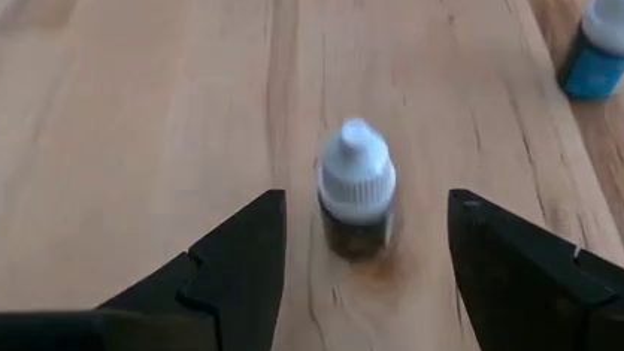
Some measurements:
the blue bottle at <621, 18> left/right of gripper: right
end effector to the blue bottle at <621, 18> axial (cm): 3.6
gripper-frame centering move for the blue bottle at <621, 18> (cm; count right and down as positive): 6.9, -3.7
